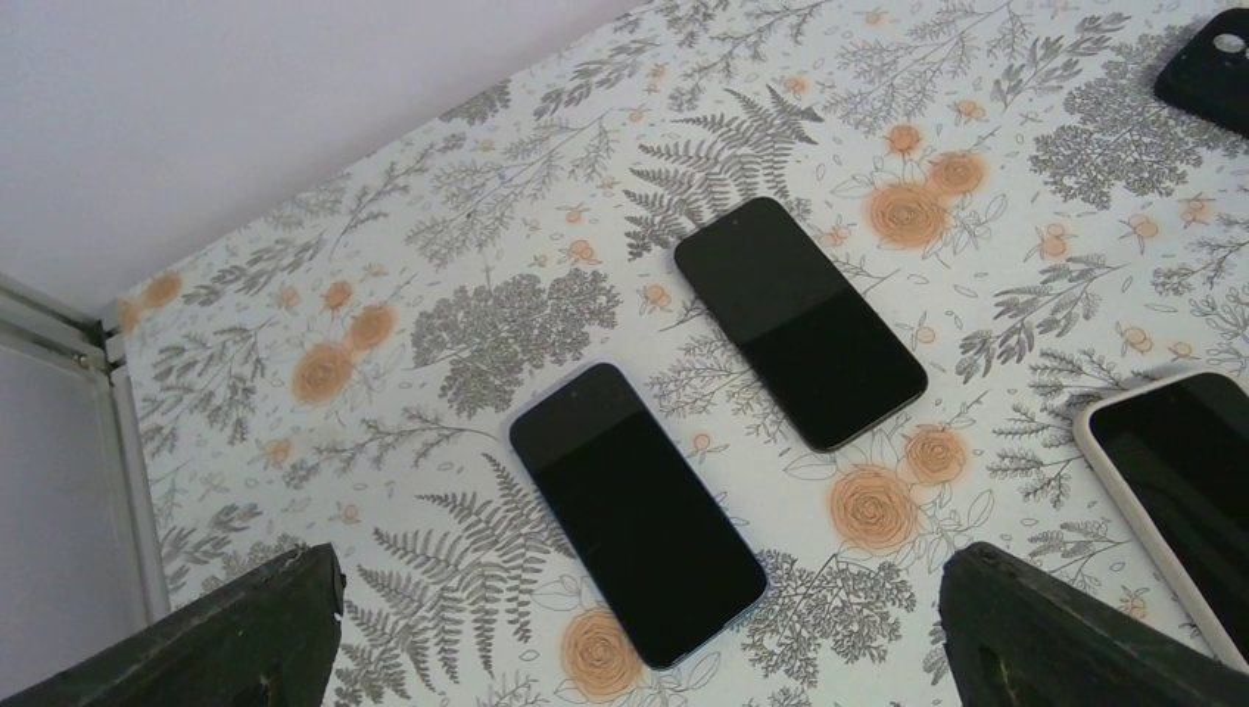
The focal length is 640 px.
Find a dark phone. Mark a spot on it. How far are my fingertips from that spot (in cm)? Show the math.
Where the fingertips would meet: pixel (639, 582), depth ≈ 9.5 cm
Dark phone: pixel (843, 376), depth ≈ 33.0 cm
Ahead = object depth - fingertip depth = 33.0 - 9.5 = 23.5 cm
Right of the fingertips ≈ 11.0 cm
Down from the fingertips ≈ -2.2 cm
Straight-line distance = √(ahead² + right² + down²) = √(23.5² + 11.0² + (-2.2)²) = 26.0 cm
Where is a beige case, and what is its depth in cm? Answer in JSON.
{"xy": [1121, 492], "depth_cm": 28.0}
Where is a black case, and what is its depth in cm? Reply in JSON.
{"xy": [1204, 80], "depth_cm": 36.3}
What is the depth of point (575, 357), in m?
0.37
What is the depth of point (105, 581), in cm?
38.0
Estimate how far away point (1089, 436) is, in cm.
29.1
